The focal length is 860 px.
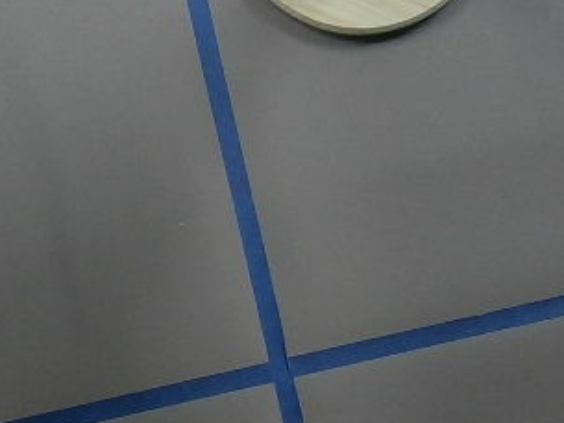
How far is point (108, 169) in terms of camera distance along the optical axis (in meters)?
0.409

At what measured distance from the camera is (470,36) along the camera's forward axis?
415mm

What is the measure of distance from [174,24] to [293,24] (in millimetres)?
57

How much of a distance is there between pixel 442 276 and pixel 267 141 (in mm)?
106

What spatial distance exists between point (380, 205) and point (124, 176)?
0.123 meters

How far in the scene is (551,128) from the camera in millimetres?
418

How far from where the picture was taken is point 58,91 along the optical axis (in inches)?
16.04

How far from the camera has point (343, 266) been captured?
16.34 inches

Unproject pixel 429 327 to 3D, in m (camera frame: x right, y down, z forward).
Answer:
(0.071, 0.056, 0.417)

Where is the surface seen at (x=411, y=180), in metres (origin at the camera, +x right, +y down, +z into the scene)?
(0.062, -0.015, 0.416)

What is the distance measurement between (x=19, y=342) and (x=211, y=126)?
0.452ft

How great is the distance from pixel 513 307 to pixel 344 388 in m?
0.090

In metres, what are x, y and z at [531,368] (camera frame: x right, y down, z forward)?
(0.119, 0.075, 0.419)

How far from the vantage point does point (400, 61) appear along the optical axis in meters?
0.414

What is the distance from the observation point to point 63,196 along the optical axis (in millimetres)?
409

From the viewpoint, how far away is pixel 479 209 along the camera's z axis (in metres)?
0.417

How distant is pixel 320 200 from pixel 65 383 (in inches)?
5.89

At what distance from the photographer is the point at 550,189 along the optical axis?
16.47 inches
